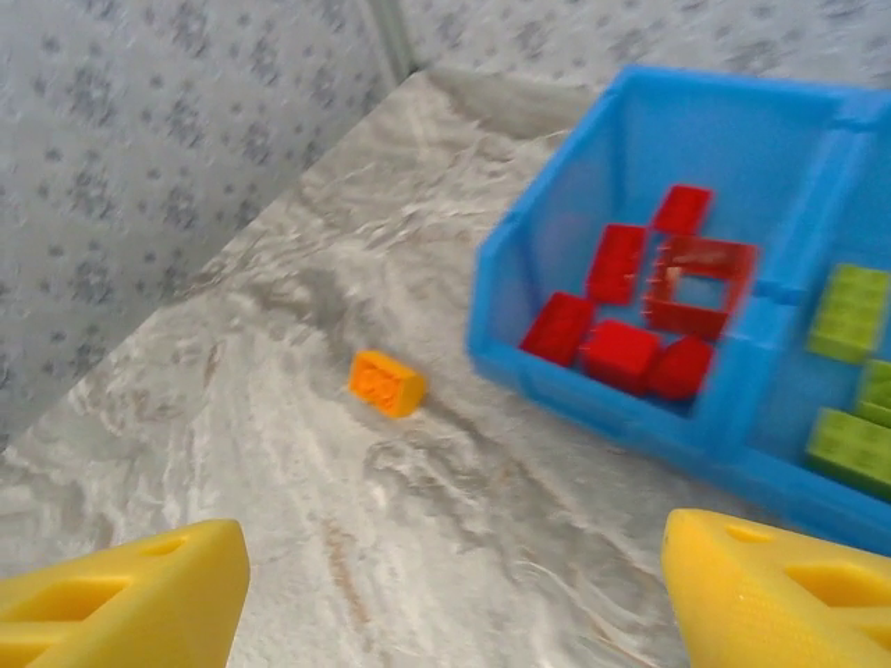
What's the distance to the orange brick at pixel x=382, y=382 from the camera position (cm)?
Looks like 38.7cm.

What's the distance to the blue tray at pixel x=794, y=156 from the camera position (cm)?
Looks like 35.6cm.

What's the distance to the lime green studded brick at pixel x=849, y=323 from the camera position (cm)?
Looks like 33.1cm.

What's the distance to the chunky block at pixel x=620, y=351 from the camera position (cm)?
Looks like 34.4cm.

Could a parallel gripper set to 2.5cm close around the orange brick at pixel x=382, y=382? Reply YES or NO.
NO

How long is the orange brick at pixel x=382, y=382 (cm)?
It's 5.6cm long.

